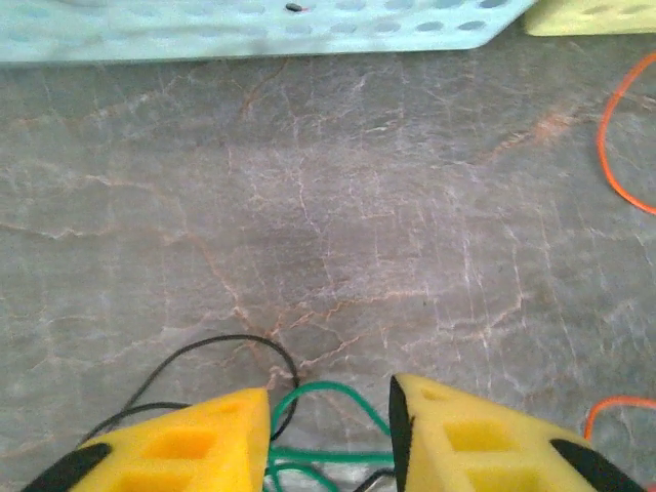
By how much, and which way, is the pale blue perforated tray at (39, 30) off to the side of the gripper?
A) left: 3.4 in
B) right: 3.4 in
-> A
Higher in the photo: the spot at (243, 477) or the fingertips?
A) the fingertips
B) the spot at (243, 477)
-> A
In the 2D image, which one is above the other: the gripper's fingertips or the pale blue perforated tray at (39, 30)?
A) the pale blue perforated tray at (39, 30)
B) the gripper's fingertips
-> A
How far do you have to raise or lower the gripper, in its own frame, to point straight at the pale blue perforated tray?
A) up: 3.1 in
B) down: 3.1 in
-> A
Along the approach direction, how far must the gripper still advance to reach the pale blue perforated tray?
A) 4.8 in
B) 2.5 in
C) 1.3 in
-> B
